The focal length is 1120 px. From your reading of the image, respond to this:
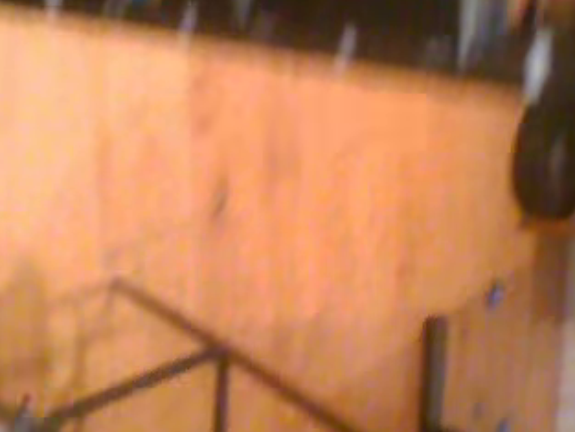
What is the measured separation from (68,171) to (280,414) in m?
0.66

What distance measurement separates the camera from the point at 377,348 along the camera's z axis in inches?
75.34

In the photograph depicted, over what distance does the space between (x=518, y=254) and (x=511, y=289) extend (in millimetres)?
78

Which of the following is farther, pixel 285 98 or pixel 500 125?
pixel 500 125

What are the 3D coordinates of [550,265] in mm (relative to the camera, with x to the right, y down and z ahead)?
(595, 112, 2524)

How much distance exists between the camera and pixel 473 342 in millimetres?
2262

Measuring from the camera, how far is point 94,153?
120.8 centimetres

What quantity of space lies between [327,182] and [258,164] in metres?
0.19

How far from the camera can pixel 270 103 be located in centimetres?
145.0

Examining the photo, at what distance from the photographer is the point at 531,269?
7.977 ft

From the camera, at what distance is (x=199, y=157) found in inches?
53.65

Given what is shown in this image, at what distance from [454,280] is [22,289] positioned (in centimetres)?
109.8

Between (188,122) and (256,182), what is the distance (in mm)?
182

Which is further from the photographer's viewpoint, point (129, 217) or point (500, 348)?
point (500, 348)

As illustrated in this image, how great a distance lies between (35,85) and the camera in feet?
3.60

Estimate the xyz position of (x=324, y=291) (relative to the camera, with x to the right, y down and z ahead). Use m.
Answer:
(0.056, 0.115, 1.705)

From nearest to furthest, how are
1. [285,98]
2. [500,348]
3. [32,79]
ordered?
[32,79]
[285,98]
[500,348]

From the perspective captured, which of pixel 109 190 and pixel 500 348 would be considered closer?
pixel 109 190

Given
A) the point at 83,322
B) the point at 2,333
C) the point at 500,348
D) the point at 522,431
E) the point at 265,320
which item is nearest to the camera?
the point at 2,333

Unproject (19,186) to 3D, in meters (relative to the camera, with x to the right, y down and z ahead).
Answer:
(-0.268, -0.030, 1.132)

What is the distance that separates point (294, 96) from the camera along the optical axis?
1495 mm

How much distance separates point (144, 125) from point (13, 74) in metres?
0.22

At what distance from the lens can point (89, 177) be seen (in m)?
1.21
